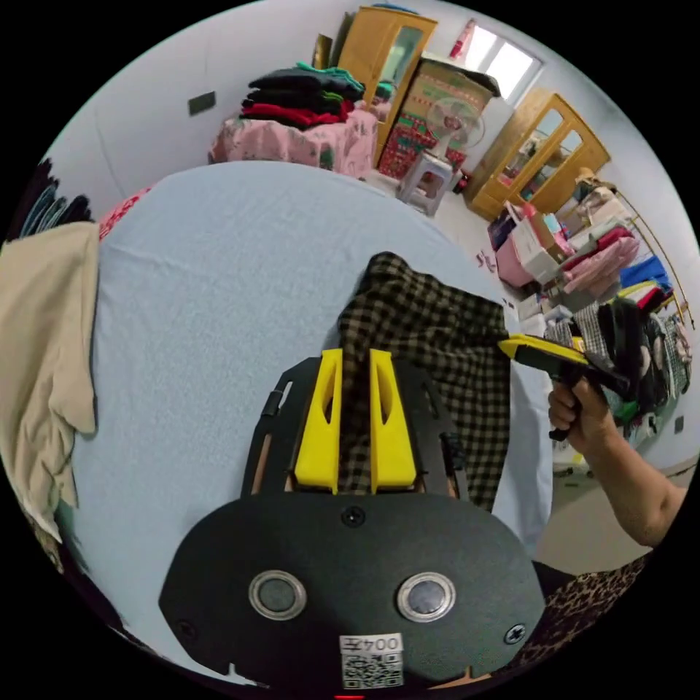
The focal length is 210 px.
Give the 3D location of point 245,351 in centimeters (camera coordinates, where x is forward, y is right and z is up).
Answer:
(19.4, -11.1, 0.7)

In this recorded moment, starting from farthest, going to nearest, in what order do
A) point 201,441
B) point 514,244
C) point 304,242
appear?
point 514,244
point 304,242
point 201,441

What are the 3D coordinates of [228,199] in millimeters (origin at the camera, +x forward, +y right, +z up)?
(243, -208, 262)

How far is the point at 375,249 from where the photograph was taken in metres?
0.267

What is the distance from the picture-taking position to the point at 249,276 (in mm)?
216

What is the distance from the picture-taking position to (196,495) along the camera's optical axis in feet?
0.468

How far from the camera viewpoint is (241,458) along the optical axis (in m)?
0.167

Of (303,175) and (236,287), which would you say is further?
(303,175)

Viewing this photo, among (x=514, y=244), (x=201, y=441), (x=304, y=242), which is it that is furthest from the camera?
(x=514, y=244)

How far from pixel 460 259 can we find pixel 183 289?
414 mm

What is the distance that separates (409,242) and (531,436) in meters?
0.343

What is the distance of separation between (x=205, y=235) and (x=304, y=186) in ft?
0.621

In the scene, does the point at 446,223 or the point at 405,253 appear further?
the point at 446,223

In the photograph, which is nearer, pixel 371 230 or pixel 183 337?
pixel 183 337

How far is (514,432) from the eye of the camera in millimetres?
217

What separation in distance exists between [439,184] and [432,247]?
223.9cm

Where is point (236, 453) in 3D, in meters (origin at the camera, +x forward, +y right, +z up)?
(0.167, -0.113, -0.093)

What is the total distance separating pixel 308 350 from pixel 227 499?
17.6cm

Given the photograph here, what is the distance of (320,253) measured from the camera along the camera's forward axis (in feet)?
0.806

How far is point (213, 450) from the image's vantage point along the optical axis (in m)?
0.161

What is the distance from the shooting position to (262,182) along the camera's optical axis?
26.8 cm

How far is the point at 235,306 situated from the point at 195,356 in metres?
0.070

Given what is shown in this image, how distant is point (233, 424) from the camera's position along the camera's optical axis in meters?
0.174
